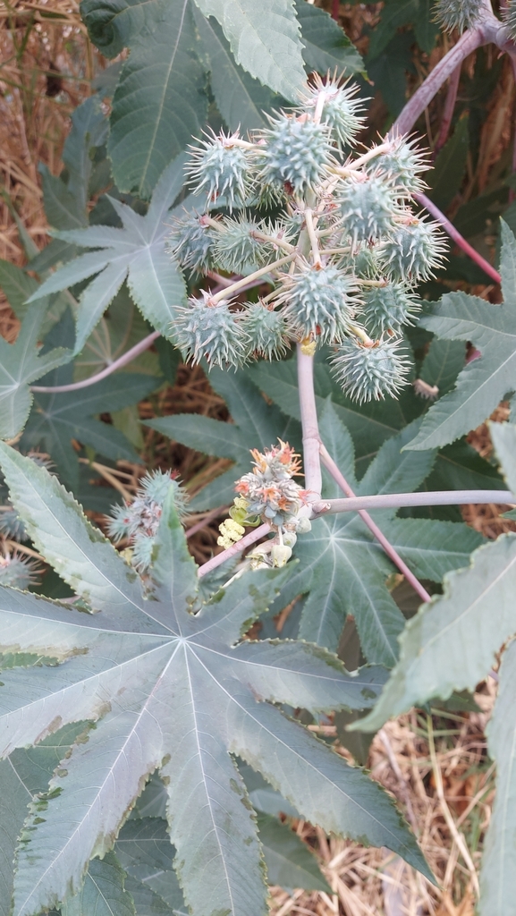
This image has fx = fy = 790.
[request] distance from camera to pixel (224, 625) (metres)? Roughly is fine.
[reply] 0.26
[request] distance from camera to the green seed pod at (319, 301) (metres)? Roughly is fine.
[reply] 0.27
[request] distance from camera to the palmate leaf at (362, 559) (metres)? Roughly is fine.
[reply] 0.36
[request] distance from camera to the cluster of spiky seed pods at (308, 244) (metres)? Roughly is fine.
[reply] 0.29
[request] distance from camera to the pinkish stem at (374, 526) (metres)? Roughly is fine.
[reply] 0.34
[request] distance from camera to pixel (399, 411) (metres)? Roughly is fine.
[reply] 0.42
